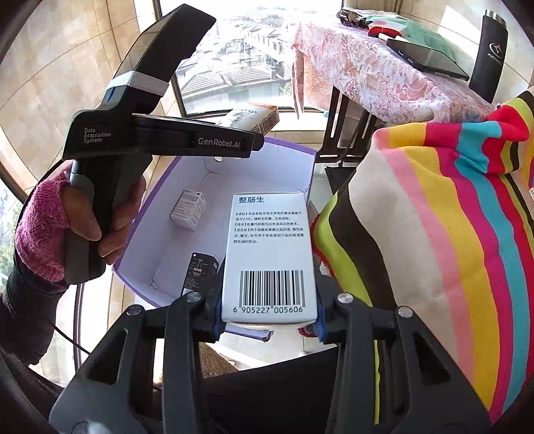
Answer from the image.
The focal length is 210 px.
How long is the barcode at its longest point?
(1) 1.3 cm
(2) 2.7 cm
(3) 12.2 cm
(4) 5.8 cm

(2) 2.7 cm

Give me the range from the camera to the barcode.
(1) 35.3 cm
(2) 17.1 cm
(3) 8.3 cm
(4) 4.1 cm

(3) 8.3 cm

